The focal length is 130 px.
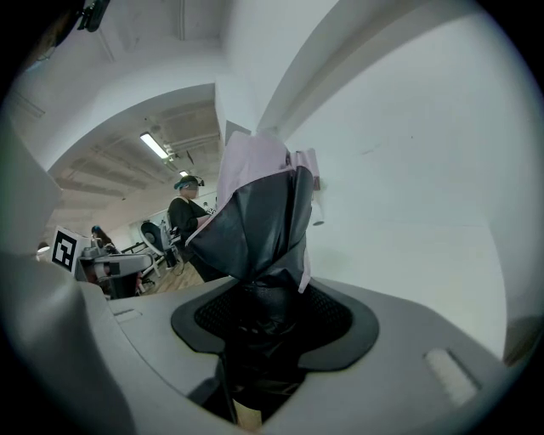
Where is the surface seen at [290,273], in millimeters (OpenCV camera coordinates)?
(12, 43, 89)

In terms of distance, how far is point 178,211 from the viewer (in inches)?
40.02

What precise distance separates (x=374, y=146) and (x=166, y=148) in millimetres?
3786

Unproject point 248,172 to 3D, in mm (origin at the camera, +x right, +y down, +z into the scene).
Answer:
(-18, -32, 92)

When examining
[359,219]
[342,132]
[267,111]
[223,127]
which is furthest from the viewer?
[223,127]

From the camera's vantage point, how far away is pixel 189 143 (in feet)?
8.549

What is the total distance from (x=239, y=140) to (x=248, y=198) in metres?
0.060

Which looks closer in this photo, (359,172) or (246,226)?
(246,226)

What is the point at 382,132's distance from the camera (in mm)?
307

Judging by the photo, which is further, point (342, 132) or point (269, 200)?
point (342, 132)

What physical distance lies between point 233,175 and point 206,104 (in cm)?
301.4

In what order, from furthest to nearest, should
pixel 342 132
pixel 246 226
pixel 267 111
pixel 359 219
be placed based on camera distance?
pixel 267 111 → pixel 359 219 → pixel 342 132 → pixel 246 226

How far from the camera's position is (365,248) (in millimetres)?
524

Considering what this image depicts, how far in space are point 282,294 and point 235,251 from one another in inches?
1.99

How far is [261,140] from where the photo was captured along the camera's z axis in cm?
10.0

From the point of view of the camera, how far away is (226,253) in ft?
0.270

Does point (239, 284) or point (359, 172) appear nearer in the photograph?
point (239, 284)

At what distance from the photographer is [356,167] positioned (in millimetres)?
455

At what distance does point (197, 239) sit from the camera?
0.255ft

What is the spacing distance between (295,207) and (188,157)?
4.510m

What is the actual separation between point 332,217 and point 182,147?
3.695 meters

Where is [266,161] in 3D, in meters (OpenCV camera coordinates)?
(-0.005, -0.042, 0.096)

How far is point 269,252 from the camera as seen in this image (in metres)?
0.090
